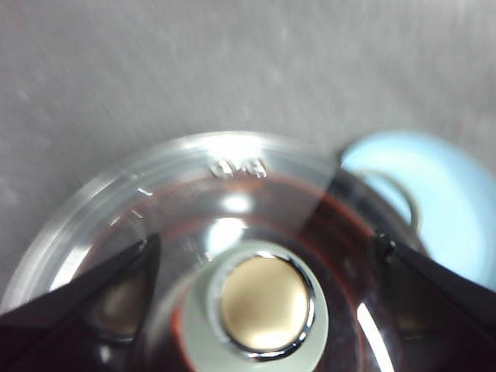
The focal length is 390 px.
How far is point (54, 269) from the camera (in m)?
0.22
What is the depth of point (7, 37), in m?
0.46
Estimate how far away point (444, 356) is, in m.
0.09
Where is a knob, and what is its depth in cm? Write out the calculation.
Location: (264, 304)
Edge pixels: (247, 348), (281, 259)
Size in the image = √((281 − 247)² + (348 − 259)²) = 95 px
Physical size ≈ 3.7 cm
Distance = focal length × physical size / size in the image = 390 × 3.7 / 95 = 15.2 cm
